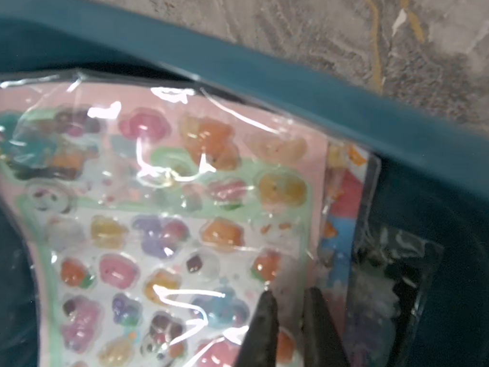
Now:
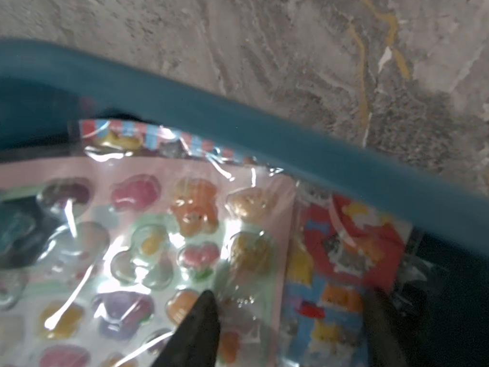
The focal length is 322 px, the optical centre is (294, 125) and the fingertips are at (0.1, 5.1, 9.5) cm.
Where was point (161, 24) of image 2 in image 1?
out of view
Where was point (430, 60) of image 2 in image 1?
[447, 21]
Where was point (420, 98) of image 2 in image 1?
[435, 61]
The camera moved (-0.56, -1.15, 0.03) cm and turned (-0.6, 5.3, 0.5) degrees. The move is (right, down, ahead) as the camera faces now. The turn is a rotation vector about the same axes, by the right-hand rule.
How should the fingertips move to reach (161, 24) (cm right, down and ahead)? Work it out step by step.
Same point in image 1: out of view, so can't triangulate
Estimated depth ≈ 11.7 cm
Right of the camera ≈ -4.8 cm
Down from the camera ≈ -3.4 cm
From the fingertips = (right, down, depth) − fingertips = (-4.8, -3.4, 11.7) − (0.1, 5.1, 9.5) = (-4.9, -8.5, 2.2) cm
Between the fingers? no
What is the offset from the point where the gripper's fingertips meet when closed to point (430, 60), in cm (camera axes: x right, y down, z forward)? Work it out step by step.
Same point in image 1: (447, 21)
Lens distortion: small
With the camera's turn undone = (447, 21) rotated by (0.6, -5.3, -0.5) degrees = (411, 20)
Disparity in y = 20 − 60 = -40 px
Pixels from centre = 20 − 125 = -105 px
Depth = (focal length × move down − pixels from centre × move ahead) ÷ disparity = (322 × (-1.15) − (-105) × 0.03) ÷ (-40) = (-370.3 − (-3.15)) ÷ (-40) = -367.15 ÷ (-40) = 9.2 cm
Right of the camera ≈ 3.9 cm
Down from the camera ≈ -1.7 cm
From the fingertips = (right, down, depth) − fingertips = (3.9, -1.7, 9.2) − (0.1, 5.1, 9.5) = (3.8, -6.8, -0.3) cm
Between the fingers? no
